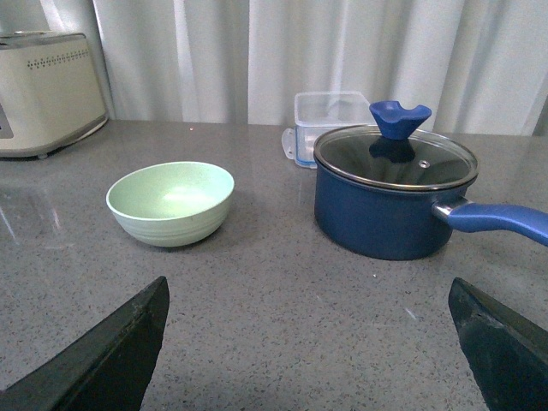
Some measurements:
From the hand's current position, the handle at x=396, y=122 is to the right.
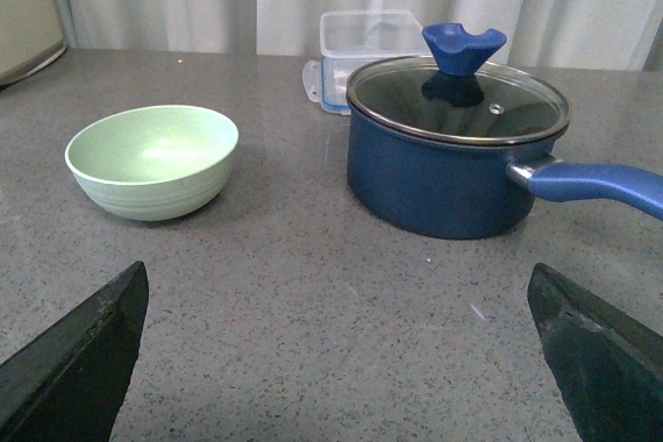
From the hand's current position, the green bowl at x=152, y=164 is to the left.
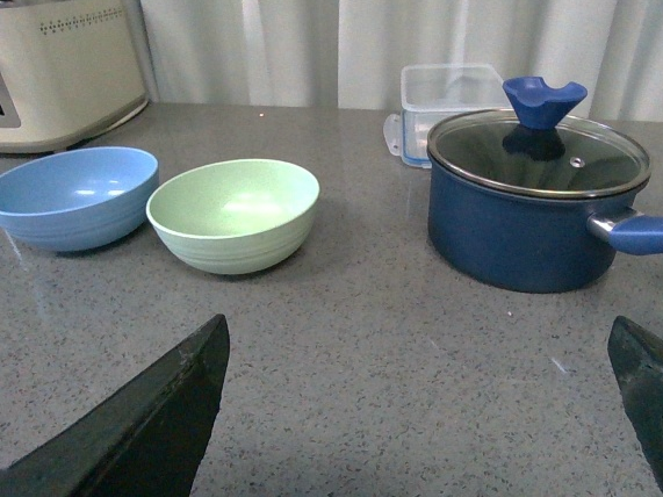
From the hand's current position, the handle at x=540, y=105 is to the right.
